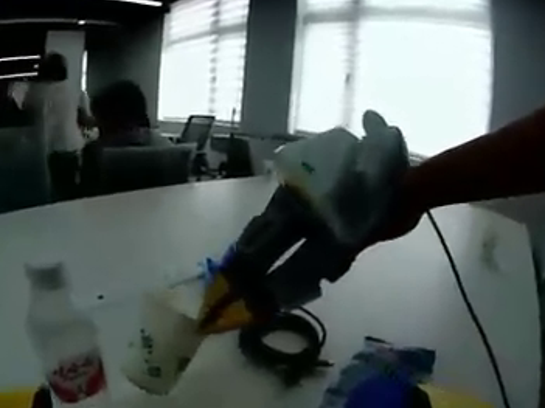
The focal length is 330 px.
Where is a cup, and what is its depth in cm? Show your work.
Position in the image: (165, 343)
Opposite edges: (138, 334), (190, 360)
Size in the image = sqrt((190 - 138)^2 + (360 - 334)^2) = 58 px
Real size ≈ 4.9 cm
Distance = focal length * real size / size in the image = 330 * 4.9 / 58 = 27.9 cm
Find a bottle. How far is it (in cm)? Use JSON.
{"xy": [62, 332], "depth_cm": 19.8}
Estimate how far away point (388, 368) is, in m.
0.352
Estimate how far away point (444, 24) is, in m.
1.790
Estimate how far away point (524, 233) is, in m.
0.982
